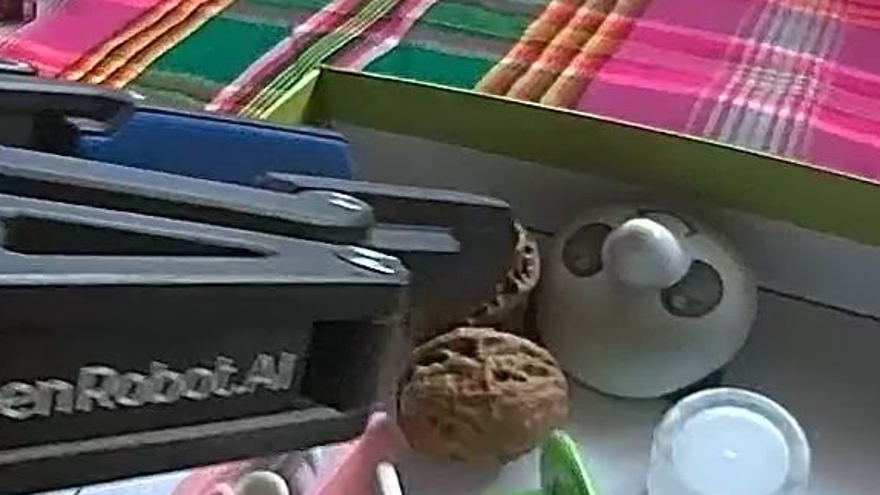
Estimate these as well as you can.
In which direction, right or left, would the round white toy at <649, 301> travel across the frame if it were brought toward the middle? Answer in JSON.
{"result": "left"}
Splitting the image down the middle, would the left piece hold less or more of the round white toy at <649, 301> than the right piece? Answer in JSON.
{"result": "less"}
